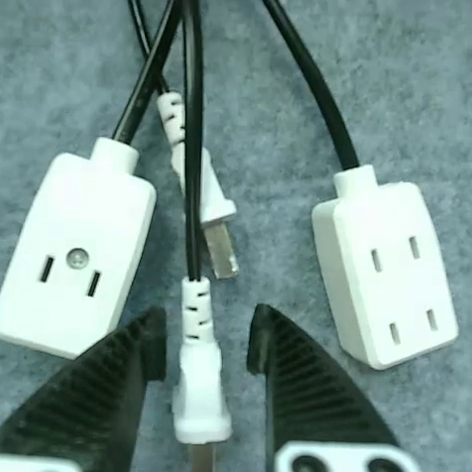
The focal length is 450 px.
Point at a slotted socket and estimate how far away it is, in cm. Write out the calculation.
Location: (385, 269)
Opposite edges: (356, 168), (407, 360)
Span in pixels = sqrt((407 - 356)^2 + (360 - 168)^2) = 199 px
Real span: about 5.8 cm
Depth = focal length * real span / span in pixels = 450 * 5.8 / 199 = 13.1 cm
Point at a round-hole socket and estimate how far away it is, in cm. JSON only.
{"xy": [73, 258], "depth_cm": 11.8}
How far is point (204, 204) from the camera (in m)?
0.13
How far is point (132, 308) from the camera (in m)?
0.14
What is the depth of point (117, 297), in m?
0.12
